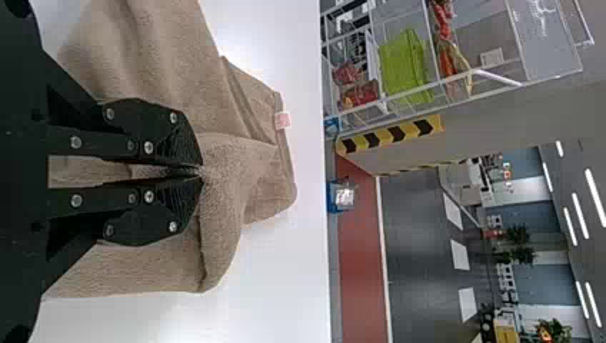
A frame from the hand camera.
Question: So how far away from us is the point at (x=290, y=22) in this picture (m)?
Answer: 0.587 meters

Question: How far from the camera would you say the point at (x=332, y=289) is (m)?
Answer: 2.070 meters

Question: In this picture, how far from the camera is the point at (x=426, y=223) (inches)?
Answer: 185.3 inches

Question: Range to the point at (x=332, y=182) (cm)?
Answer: 219.3 centimeters

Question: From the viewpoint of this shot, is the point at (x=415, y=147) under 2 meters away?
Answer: No

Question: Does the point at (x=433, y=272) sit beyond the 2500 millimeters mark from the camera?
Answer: Yes

